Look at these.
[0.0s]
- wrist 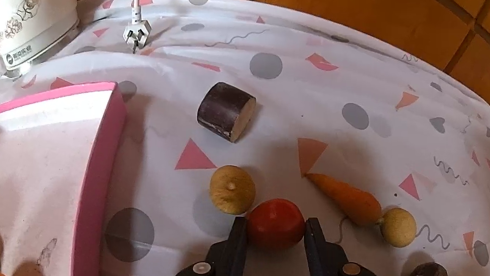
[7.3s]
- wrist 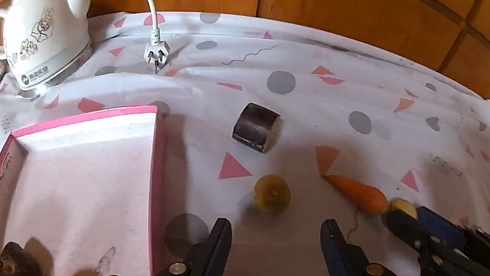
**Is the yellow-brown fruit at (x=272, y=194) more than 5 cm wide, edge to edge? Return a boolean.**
false

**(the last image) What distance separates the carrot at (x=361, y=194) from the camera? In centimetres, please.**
17.9 cm

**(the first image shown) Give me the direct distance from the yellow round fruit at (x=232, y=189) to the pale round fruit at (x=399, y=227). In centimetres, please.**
11.1 cm

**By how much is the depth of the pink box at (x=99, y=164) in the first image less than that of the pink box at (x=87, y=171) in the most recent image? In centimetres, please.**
4.3 cm

